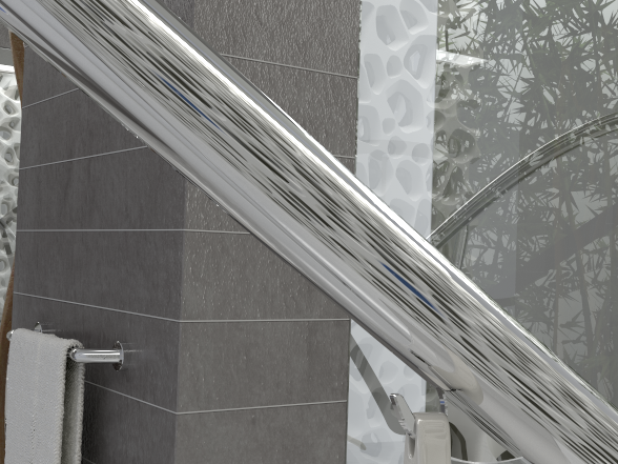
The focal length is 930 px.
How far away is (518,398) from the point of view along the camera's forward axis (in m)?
0.50

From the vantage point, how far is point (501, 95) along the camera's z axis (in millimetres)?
1742

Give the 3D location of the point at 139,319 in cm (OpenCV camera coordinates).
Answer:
(-27, 14, 148)

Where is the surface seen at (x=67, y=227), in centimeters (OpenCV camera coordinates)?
(-46, -1, 176)

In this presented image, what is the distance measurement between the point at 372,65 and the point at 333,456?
649 mm

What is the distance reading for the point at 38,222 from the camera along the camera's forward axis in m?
1.90

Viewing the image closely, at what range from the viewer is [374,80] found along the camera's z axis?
157 cm

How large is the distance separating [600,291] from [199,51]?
1.60 m

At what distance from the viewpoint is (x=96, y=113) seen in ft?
5.48

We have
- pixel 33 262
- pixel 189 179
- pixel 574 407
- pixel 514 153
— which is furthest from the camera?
pixel 33 262

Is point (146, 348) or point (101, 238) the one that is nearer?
point (146, 348)

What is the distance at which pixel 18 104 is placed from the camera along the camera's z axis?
3.65 m

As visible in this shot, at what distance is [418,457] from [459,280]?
10 cm

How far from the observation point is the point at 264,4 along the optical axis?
4.73ft

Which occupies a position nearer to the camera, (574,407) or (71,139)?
(574,407)

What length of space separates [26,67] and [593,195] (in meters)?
1.23

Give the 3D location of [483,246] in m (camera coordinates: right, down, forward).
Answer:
(0.32, 0.03, 1.71)

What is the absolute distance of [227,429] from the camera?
1.41 meters

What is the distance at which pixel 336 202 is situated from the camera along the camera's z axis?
469mm

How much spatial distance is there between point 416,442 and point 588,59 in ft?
5.06

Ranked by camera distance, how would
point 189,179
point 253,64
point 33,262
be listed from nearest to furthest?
point 189,179 → point 253,64 → point 33,262

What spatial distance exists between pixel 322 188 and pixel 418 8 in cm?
123

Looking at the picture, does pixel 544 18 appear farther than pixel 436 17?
Yes
